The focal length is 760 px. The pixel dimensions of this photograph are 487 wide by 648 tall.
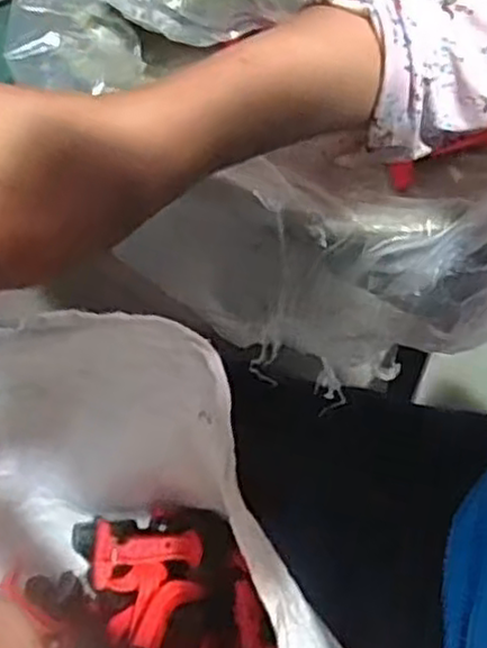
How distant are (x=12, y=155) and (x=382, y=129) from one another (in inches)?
5.78

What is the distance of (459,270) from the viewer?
45.0 cm

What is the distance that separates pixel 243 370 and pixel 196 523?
0.19 meters

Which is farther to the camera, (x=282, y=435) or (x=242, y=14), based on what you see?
(x=282, y=435)

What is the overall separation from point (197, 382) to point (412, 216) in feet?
0.54

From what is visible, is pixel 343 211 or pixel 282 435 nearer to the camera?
pixel 343 211

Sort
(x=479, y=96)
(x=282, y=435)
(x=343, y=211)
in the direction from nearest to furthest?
(x=479, y=96), (x=343, y=211), (x=282, y=435)

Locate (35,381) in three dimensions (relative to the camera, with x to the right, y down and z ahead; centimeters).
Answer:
(-13.9, 3.6, 54.2)

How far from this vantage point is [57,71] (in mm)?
490

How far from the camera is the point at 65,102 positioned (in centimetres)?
23.4

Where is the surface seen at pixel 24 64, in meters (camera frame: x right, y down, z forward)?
(-0.137, -0.165, 0.478)

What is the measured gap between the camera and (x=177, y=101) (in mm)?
249

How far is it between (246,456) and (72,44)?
322mm

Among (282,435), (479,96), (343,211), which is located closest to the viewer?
(479,96)

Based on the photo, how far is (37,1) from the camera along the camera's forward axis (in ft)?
1.51

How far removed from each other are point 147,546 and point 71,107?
0.52m

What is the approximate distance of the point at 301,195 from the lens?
1.509 ft

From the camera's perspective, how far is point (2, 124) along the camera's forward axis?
224 mm

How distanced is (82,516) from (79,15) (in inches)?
17.73

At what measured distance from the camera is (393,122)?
29.7 centimetres

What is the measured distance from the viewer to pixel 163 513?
72.0 centimetres

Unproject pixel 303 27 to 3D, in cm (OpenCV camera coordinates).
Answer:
(2.2, -11.0, 26.9)
